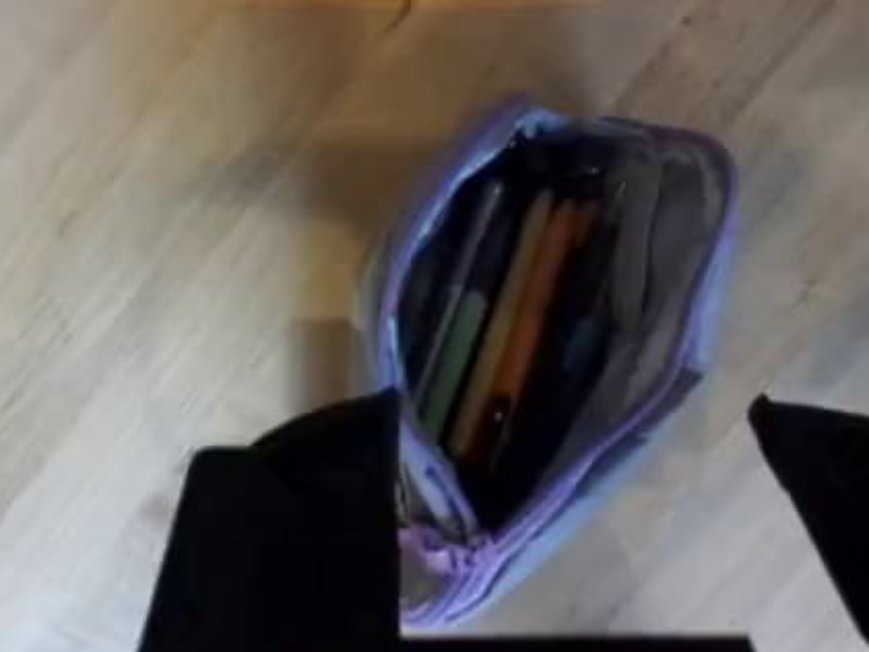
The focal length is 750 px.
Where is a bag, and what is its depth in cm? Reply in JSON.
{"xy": [477, 537], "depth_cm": 26.1}
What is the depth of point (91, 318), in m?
0.329
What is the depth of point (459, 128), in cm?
32.2
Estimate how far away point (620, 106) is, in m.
0.323
